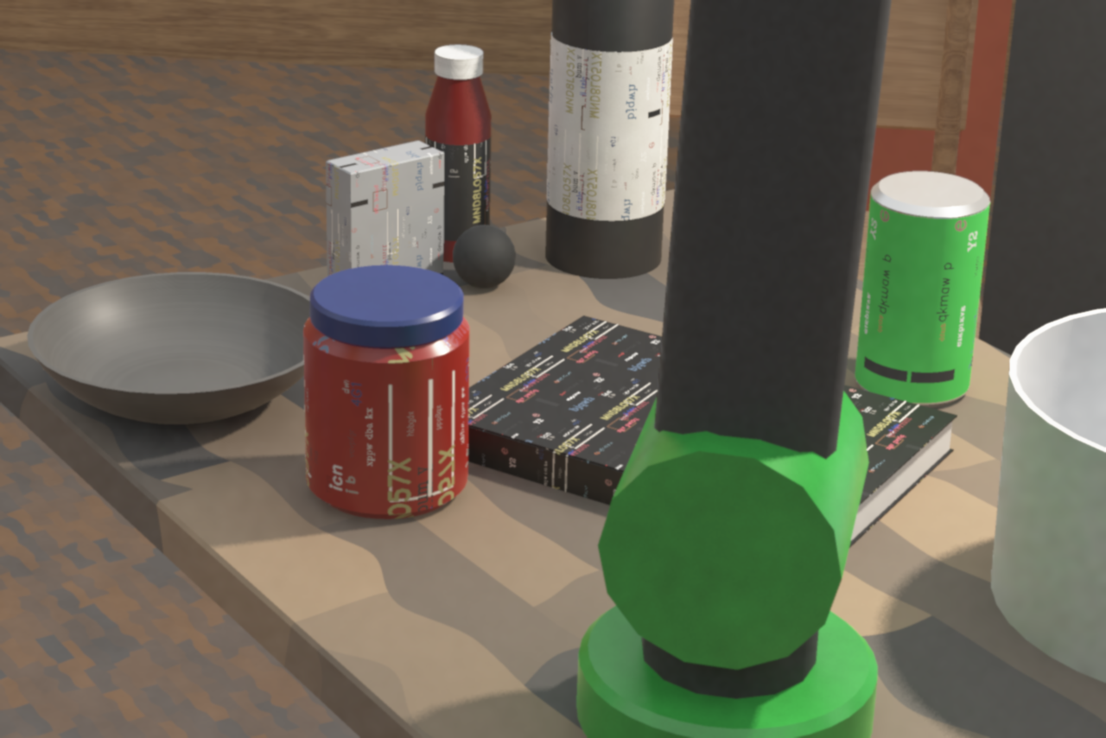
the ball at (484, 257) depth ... 149 cm.
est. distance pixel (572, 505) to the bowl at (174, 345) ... 29 cm.
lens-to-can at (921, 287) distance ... 133 cm.
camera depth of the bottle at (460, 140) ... 152 cm.
